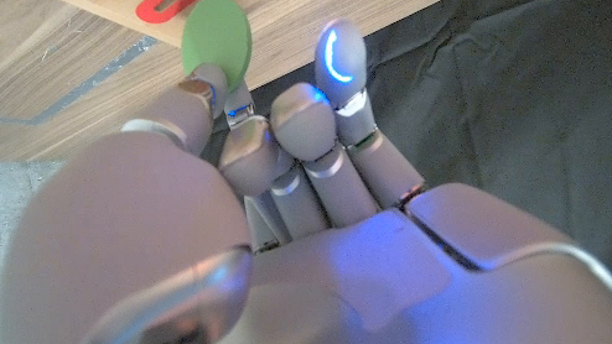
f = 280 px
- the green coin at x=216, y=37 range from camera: 0.119 m.
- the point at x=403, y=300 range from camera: 0.061 m.
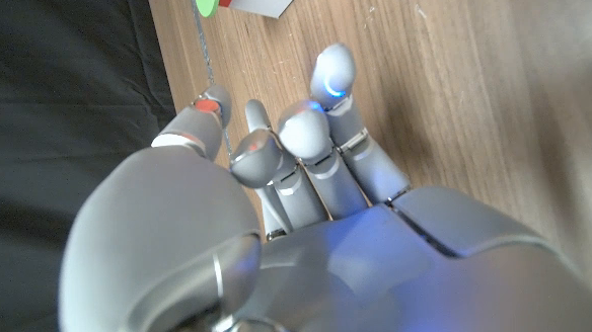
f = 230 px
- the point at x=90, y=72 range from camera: 0.485 m.
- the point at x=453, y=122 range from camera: 0.146 m.
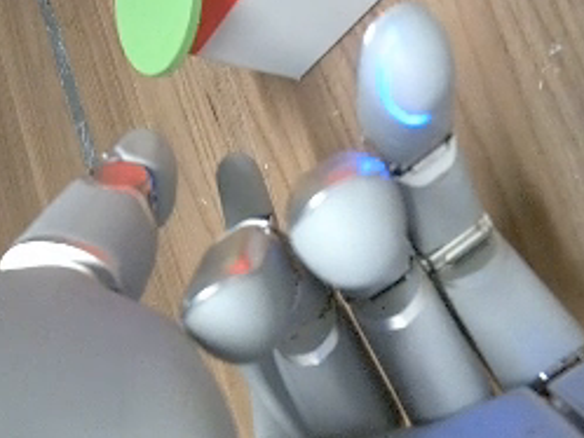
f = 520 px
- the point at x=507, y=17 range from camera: 0.186 m.
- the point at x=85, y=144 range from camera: 0.395 m.
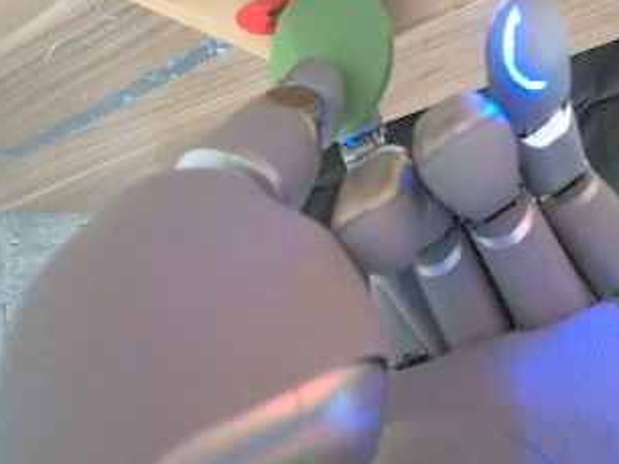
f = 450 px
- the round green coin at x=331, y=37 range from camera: 0.124 m.
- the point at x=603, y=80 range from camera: 0.399 m.
